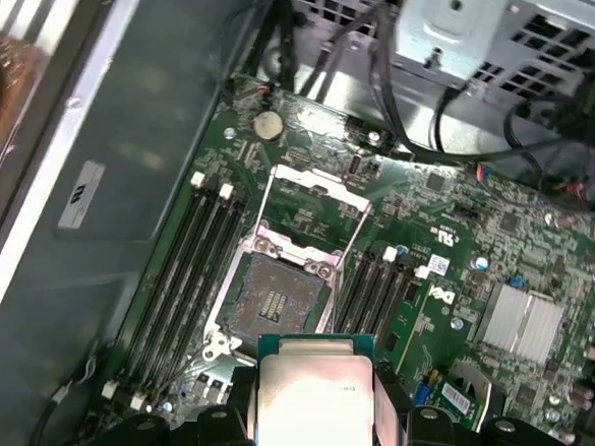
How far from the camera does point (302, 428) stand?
0.496 feet

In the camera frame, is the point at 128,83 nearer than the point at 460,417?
Yes

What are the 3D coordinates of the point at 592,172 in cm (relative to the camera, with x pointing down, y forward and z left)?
(-3.5, 27.4, -20.1)

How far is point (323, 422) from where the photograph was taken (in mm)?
152

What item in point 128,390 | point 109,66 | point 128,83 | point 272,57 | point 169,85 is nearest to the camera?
point 109,66

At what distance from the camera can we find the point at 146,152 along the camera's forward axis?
0.690 feet

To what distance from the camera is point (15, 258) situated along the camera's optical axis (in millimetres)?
127

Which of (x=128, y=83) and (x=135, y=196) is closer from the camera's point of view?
(x=128, y=83)

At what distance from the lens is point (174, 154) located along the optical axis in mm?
250

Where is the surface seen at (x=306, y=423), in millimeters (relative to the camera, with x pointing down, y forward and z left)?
(75, 151, -3)

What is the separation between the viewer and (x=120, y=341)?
0.271 m

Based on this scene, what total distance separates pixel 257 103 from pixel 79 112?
16.7cm

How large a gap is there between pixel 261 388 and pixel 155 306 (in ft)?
0.490

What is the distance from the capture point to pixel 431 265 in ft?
0.914

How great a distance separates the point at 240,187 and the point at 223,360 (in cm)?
11.8

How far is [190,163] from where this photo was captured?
280 millimetres

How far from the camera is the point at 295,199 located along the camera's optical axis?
0.280m

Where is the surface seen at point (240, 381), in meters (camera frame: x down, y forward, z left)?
(0.056, 0.142, 0.020)

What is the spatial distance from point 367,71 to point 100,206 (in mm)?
214

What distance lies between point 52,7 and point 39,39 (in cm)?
2.7

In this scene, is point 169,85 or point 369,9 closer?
point 169,85

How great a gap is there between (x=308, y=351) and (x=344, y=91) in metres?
0.208

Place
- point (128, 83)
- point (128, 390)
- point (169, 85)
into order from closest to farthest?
point (128, 83) < point (169, 85) < point (128, 390)
